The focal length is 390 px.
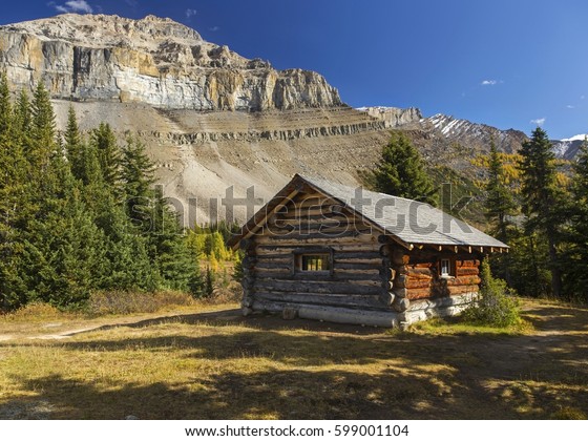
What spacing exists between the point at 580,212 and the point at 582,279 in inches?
170

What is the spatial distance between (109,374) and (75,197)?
2112 cm

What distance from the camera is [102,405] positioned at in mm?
6534

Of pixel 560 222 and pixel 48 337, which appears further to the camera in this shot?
pixel 560 222

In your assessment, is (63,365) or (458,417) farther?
(63,365)

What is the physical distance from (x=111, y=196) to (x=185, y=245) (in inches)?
296

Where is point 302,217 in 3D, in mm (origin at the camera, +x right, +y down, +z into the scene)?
(373, -106, 16138)

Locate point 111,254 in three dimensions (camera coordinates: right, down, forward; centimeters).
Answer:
(-1214, 228, 2616)

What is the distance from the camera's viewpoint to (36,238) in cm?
2360

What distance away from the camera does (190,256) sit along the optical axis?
35.9 meters

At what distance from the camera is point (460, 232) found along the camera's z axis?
711 inches

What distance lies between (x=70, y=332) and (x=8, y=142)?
54.2ft

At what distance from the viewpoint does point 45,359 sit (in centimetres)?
990

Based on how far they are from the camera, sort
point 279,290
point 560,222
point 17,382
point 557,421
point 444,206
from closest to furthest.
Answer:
1. point 557,421
2. point 17,382
3. point 279,290
4. point 560,222
5. point 444,206

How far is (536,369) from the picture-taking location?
8868 mm

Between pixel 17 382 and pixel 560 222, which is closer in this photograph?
pixel 17 382

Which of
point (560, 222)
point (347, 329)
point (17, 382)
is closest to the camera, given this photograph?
point (17, 382)

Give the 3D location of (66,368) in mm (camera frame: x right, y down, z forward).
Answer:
(-5224, 3393, 9028)

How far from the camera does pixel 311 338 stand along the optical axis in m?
12.3

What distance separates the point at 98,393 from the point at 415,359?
7011 millimetres

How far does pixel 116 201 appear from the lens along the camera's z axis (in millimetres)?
32812

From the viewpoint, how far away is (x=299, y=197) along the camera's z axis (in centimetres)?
1630

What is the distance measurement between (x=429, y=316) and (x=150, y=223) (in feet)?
76.8
